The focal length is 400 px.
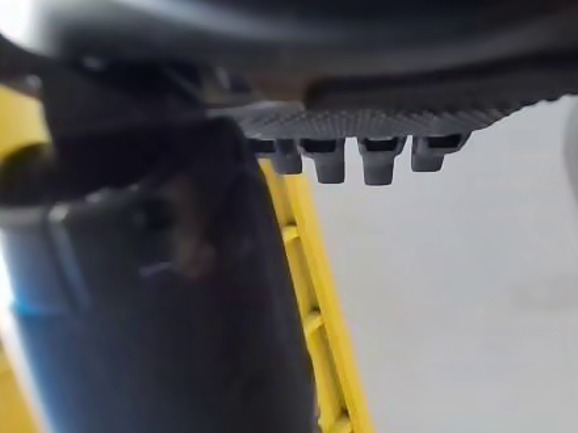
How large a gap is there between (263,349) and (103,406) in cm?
2.5

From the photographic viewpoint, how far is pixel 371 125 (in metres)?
0.078

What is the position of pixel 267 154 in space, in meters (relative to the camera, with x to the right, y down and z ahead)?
(-0.007, -0.020, 0.128)

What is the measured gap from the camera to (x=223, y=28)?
2.15 inches

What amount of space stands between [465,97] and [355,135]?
29 millimetres

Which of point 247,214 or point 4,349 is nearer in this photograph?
point 247,214

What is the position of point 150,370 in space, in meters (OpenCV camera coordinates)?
(-0.020, 0.022, 0.059)

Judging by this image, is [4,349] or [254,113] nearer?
[254,113]

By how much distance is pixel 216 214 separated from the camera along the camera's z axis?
0.206 ft

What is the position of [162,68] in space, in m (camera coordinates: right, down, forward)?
(-0.018, -0.021, 0.060)

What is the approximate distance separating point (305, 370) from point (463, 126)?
58mm

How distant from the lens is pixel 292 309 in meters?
0.077

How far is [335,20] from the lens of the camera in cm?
5.4

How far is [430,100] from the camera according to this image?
0.063 meters

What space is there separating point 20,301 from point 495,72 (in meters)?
0.076

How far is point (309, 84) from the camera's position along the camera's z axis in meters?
0.060

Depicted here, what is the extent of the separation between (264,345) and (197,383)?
13 mm

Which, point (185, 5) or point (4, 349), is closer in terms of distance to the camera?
point (185, 5)

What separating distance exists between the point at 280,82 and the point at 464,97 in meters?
0.030

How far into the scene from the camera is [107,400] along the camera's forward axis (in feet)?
0.202

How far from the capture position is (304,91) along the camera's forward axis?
0.061m
